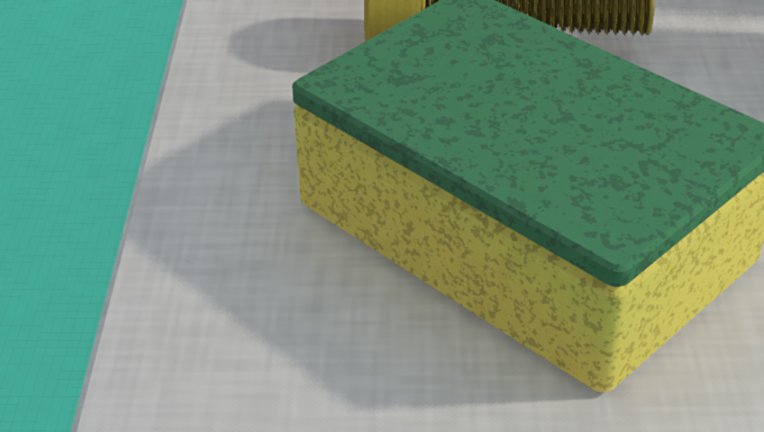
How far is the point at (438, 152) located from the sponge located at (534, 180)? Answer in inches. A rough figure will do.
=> 1
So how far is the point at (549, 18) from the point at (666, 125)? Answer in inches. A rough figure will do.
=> 4
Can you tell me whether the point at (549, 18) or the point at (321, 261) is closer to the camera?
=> point at (321, 261)
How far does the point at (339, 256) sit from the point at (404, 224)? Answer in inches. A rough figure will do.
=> 1
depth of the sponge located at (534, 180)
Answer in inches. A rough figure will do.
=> 11
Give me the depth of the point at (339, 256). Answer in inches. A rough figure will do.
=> 12
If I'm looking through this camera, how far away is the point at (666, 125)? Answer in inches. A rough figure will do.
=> 11
